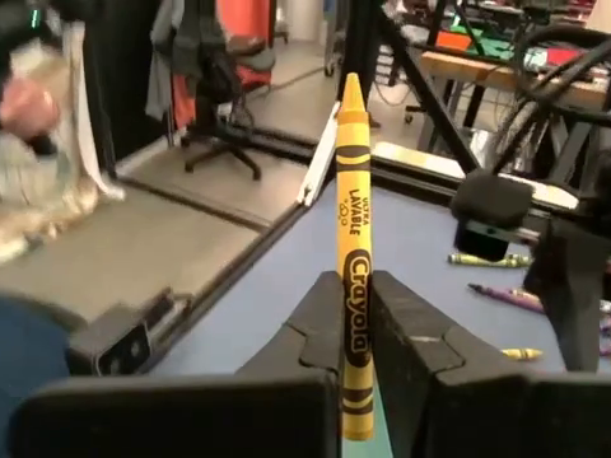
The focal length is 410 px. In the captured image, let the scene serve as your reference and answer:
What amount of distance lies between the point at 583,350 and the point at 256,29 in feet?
9.456

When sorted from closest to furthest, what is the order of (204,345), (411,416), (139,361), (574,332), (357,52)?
(411,416)
(574,332)
(139,361)
(204,345)
(357,52)

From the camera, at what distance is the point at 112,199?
1.991 m

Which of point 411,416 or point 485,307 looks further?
point 485,307

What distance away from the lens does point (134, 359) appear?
0.285 meters

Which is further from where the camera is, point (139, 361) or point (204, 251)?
point (204, 251)

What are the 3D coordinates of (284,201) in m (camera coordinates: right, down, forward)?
(-0.105, -0.139, 2.099)

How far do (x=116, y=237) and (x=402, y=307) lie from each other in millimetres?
1840

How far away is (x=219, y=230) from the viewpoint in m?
1.841

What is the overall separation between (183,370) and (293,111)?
2961mm

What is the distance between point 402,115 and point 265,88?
4.147 feet

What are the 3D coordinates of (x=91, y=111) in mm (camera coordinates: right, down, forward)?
(-1012, -556, 1965)

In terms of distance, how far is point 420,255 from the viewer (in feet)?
1.533

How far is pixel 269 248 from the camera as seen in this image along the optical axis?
0.449 m

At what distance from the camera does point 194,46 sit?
59.7 centimetres

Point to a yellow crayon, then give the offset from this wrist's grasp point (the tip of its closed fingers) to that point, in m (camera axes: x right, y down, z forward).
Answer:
(351, 191), offset (-0.001, -0.028, -0.007)

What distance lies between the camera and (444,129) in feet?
1.772

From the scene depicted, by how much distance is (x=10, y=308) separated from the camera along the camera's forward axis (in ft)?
1.447
